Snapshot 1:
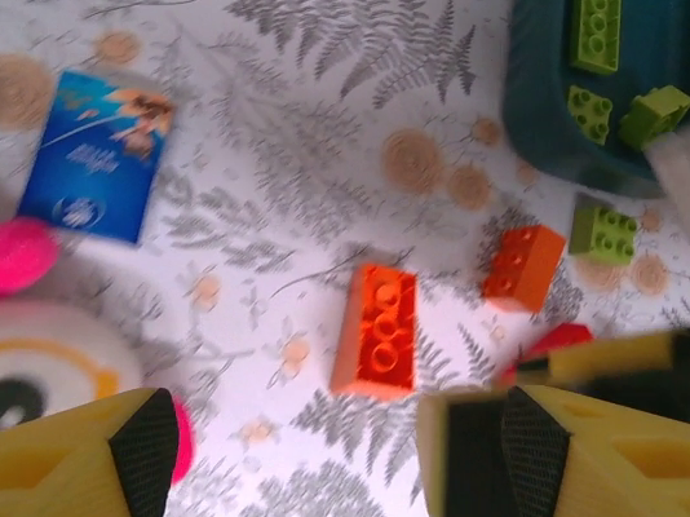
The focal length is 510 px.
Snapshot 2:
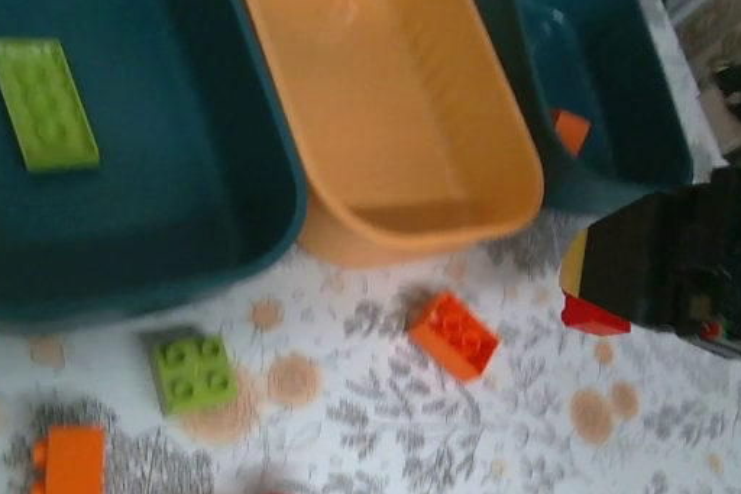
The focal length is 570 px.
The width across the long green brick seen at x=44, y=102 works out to 3.3cm.
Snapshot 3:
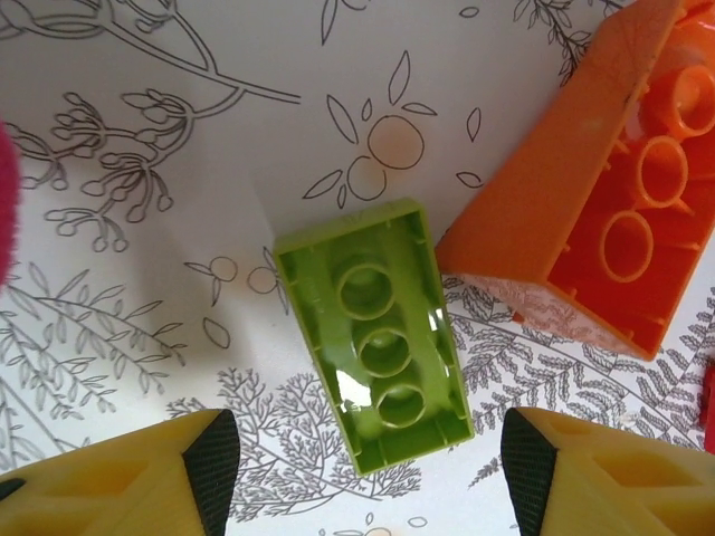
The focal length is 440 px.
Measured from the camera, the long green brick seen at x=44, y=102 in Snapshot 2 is 26.5cm away.
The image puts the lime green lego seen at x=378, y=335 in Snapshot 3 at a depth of 10.1cm.
